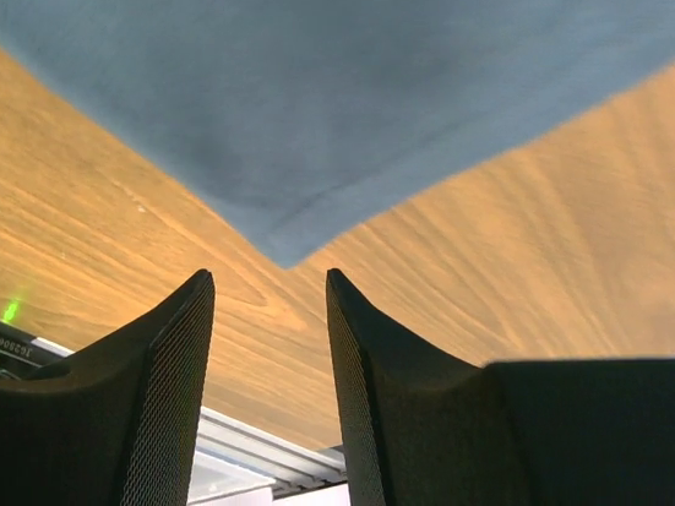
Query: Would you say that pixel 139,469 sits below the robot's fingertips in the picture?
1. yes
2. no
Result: 1
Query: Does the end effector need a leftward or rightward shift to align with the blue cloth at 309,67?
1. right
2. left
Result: 1
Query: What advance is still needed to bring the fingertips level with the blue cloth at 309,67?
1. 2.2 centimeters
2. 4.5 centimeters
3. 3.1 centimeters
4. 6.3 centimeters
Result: 2
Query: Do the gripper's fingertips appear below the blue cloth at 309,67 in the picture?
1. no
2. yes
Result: 2
